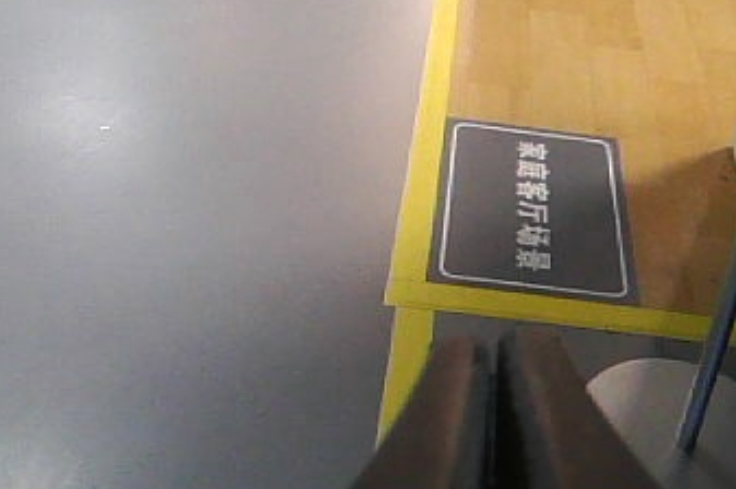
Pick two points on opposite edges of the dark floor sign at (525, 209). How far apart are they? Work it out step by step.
Physical span: about 29.1 cm
Edge pixels: (442, 199), (625, 221)
Apparent span = sqrt((625 - 442)^2 + (221 - 199)^2) = 184 px
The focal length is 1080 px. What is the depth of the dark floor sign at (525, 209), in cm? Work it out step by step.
Depth = focal length * physical span / apparent span = 1080 * 29.1 / 184 = 170.8 cm
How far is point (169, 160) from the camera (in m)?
1.712
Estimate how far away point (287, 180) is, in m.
1.705
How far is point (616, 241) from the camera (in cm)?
166.7
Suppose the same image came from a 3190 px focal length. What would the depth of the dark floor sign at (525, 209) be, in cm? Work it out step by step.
Depth = focal length * physical span / apparent span = 3190 * 29.1 / 184 = 504.5 cm
